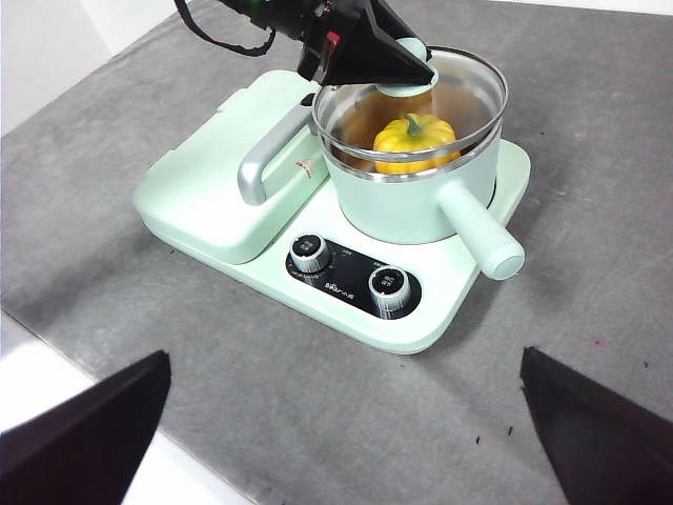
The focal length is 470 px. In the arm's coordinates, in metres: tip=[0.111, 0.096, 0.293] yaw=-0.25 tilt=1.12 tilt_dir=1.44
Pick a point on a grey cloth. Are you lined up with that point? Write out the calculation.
Grey cloth: pixel (589, 306)
Spot straight below the gripper: below the image
Error right in the image ≈ 0.153 m
Error up in the image ≈ 0.185 m
Image right, in the arm's axes = (cos(yaw), sin(yaw)) = (cos(-0.25), sin(-0.25)) = (0.969, -0.247)
Image up, in the arm's axes = (-sin(yaw), cos(yaw)) = (0.247, 0.969)
Move = error right · image right + error up · image up = 0.153 · (0.969, -0.247) + 0.185 · (0.247, 0.969) = (0.194, 0.141) m
New position = tip + move = (0.111, 0.096) + (0.194, 0.141) = (0.305, 0.237) m
Distance to move = √(0.194² + 0.141²) = 0.240 m
Lined up (within 0.02 m)? 0.240 ≥ 0.02, so no
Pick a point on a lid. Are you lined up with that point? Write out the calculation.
Lid: pixel (464, 79)
Spot straight below the gripper: below the image
Error right in the image ≈ 0.077 m
Error up in the image ≈ 0.330 m
Image right, in the arm's axes = (cos(yaw), sin(yaw)) = (cos(-0.25), sin(-0.25)) = (0.969, -0.247)
Image up, in the arm's axes = (-sin(yaw), cos(yaw)) = (0.247, 0.969)
Move = error right · image right + error up · image up = 0.077 · (0.969, -0.247) + 0.330 · (0.247, 0.969) = (0.156, 0.301) m
New position = tip + move = (0.111, 0.096) + (0.156, 0.301) = (0.267, 0.397) m
Distance to move = √(0.156² + 0.301²) = 0.339 m
Lined up (within 0.02 m)? 0.339 ≥ 0.02, so no
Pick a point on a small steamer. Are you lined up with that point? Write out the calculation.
Small steamer: pixel (404, 210)
Spot straight below the gripper: below the image
Error right in the image ≈ 0.009 m
Error up in the image ≈ 0.227 m
Image right, in the arm's axes = (cos(yaw), sin(yaw)) = (cos(-0.25), sin(-0.25)) = (0.969, -0.247)
Image up, in the arm's axes = (-sin(yaw), cos(yaw)) = (0.247, 0.969)
Move = error right · image right + error up · image up = 0.009 · (0.969, -0.247) + 0.227 · (0.247, 0.969) = (0.065, 0.218) m
New position = tip + move = (0.111, 0.096) + (0.065, 0.218) = (0.176, 0.314) m
Distance to move = √(0.065² + 0.218²) = 0.227 m
Lined up (within 0.02 m)? 0.227 ≥ 0.02, so no
